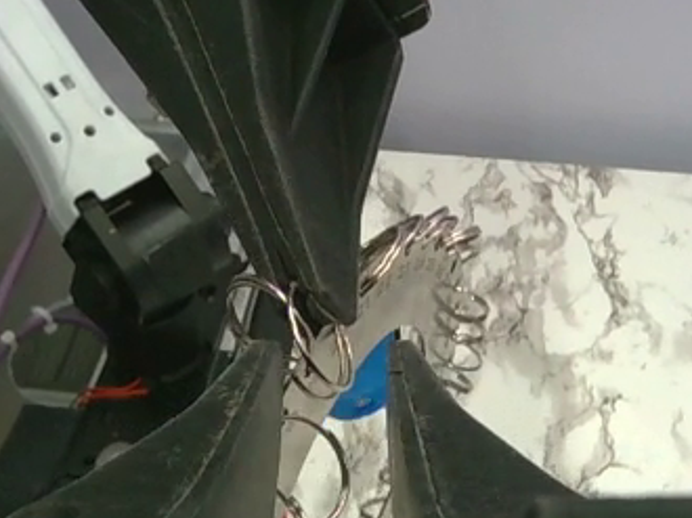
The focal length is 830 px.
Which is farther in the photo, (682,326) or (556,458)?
(682,326)

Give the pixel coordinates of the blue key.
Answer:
[363,384]

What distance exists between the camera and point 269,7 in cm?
17.5

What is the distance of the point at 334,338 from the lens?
0.525 feet

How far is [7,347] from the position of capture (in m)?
0.567

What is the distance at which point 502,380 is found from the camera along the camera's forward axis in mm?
547

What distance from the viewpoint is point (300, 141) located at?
0.164 metres

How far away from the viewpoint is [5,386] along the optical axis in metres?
0.546

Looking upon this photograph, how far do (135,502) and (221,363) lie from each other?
486mm

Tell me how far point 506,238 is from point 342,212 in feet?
1.619

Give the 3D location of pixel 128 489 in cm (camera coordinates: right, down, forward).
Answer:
(-2.2, 2.3, 8.4)

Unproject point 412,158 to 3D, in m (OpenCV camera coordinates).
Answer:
(0.058, -0.088, 0.722)

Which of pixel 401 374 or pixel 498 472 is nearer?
pixel 498 472

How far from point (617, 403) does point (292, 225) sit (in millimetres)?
433

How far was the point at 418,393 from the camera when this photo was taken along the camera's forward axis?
0.114m

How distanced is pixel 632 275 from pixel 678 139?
0.180 meters

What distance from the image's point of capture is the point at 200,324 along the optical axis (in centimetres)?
53.2

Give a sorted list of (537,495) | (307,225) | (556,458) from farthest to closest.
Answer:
(556,458) → (307,225) → (537,495)
